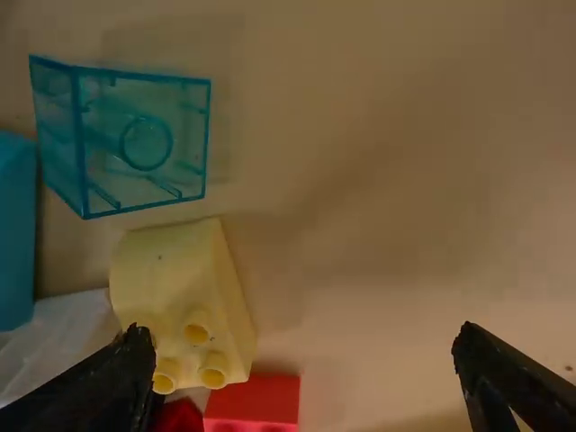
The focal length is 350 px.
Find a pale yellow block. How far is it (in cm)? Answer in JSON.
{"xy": [181, 288], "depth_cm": 10.5}
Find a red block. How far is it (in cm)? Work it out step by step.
Position in the image: (254, 403)
Edge pixels: (208, 401), (299, 401)
Apparent size = 299 - 208 = 91 px
Real size ≈ 3.3 cm
Distance = focal length · real size / apparent size = 350 · 3.3 / 91 = 12.7 cm
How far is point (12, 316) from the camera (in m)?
0.117
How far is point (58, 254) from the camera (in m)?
0.120
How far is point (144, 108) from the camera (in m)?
0.083
